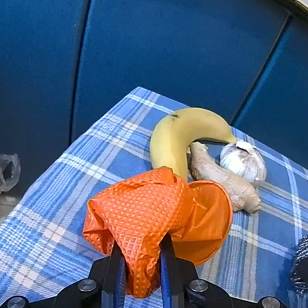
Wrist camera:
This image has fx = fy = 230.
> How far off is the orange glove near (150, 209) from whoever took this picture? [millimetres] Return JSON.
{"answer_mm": 111}
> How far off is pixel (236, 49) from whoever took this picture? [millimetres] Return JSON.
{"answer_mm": 428}
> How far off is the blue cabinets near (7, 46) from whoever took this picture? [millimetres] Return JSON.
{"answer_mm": 369}
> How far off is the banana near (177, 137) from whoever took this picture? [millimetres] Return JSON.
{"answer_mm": 216}
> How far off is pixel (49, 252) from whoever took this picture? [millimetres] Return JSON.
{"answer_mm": 131}
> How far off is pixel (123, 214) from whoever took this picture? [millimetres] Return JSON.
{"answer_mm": 108}
